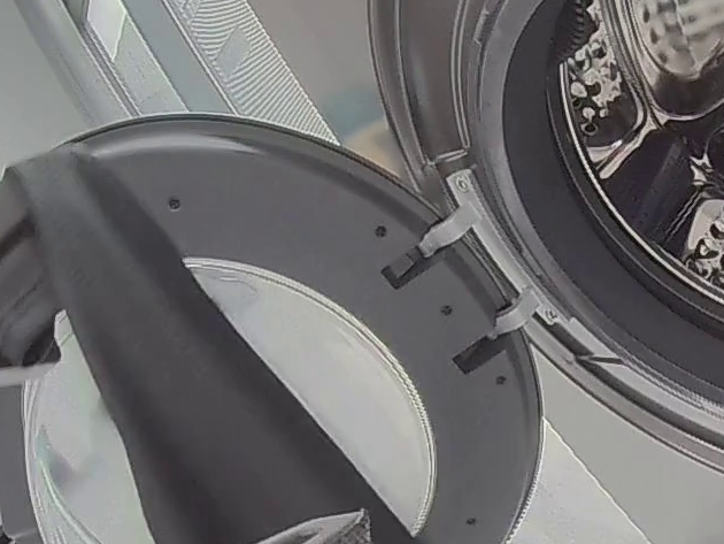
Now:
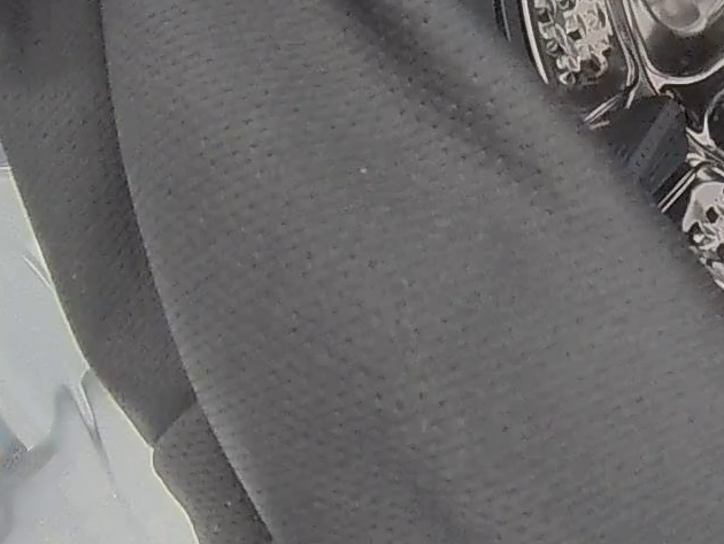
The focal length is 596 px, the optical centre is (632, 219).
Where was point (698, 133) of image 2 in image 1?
[700, 160]
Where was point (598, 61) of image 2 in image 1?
[612, 104]
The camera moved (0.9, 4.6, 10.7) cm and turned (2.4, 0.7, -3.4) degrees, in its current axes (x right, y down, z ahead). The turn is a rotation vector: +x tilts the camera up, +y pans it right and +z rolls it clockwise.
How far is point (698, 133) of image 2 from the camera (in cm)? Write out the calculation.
Match in image 1: (700, 160)
Lens distortion: small
With the camera's turn undone = (700, 160) rotated by (-2.4, -0.7, 3.4) degrees = (695, 189)
Disparity in y = 189 - 133 = 56 px
Pixels from centre = 189 - 219 = -30 px
Depth = (focal length · move down - pixels from centre · move ahead) / disparity = (596 · 4.6 - (-30) · 10.7) / 56 = (2741.6 - (-321)) / 56 = 3062.6 / 56 = 54.7 cm
